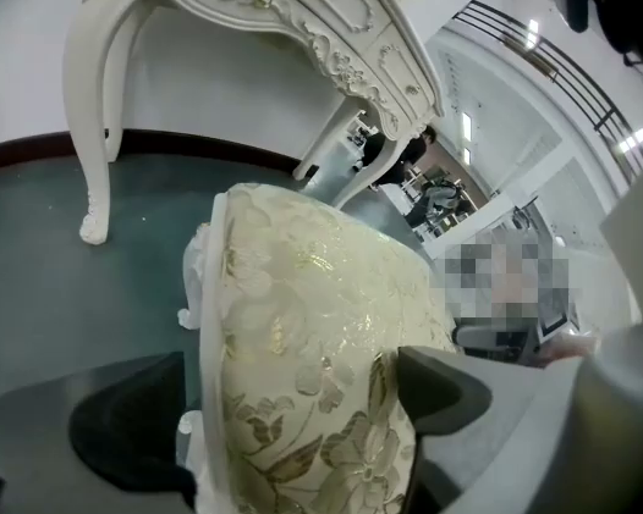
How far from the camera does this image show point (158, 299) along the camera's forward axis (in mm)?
335

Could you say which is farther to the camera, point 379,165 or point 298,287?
point 379,165

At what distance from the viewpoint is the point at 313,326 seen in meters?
0.095

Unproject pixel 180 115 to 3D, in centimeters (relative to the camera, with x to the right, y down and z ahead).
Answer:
(-52.0, -56.0, 48.6)

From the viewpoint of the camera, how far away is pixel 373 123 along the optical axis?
54.1 cm

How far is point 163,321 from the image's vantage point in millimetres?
319

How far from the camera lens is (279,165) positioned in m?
1.020

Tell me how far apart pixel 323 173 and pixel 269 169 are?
602 millimetres

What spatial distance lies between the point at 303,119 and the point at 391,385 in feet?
3.513

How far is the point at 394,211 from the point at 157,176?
8.116 ft

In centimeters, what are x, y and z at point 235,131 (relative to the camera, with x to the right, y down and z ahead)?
(-37.5, -58.3, 69.4)

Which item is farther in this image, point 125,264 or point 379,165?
point 379,165

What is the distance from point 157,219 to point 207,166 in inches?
15.30

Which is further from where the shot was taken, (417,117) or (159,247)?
(417,117)

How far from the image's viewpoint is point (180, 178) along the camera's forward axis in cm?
56.3

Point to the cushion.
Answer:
(298, 359)

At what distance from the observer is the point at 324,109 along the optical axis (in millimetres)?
815

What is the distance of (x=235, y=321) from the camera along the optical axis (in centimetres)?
8.0
